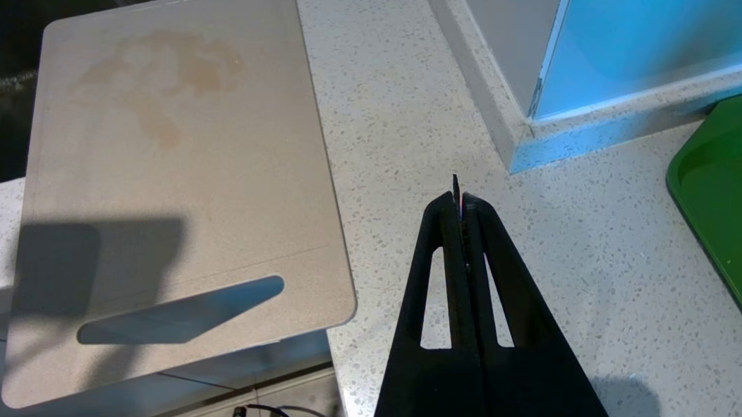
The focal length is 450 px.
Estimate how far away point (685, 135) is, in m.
0.383
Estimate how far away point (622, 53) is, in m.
0.299
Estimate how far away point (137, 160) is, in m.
0.391
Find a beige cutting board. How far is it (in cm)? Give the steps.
Pixel: (169, 180)
Edges: (22, 217), (327, 155)
Size in the image = sqrt((327 - 22)^2 + (217 - 155)^2) = 311 px
Real size ≈ 25.9 cm
Distance from the camera = focal length * real size / size in the image = 450 * 25.9 / 311 = 37.5 cm
